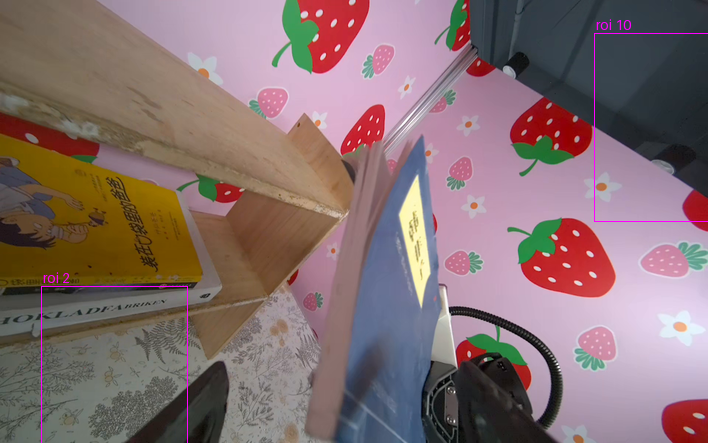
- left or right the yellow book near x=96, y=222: left
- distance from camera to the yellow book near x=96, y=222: 25.5cm
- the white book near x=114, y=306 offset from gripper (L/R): 23.8cm left
